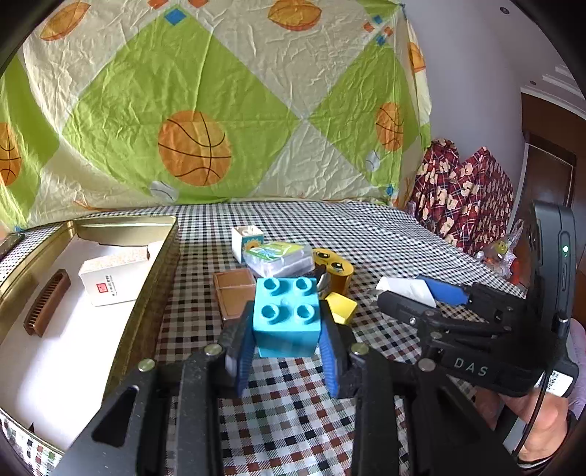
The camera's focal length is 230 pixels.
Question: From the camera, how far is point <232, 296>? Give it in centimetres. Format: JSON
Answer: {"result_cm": 20.2}

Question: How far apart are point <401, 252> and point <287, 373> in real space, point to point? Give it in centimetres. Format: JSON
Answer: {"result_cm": 32.9}

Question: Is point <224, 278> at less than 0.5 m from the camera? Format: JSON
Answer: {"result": true}

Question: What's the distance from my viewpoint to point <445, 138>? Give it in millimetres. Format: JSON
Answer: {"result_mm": 693}

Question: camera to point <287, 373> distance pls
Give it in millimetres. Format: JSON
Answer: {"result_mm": 153}

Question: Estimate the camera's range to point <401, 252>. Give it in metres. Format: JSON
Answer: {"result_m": 0.384}

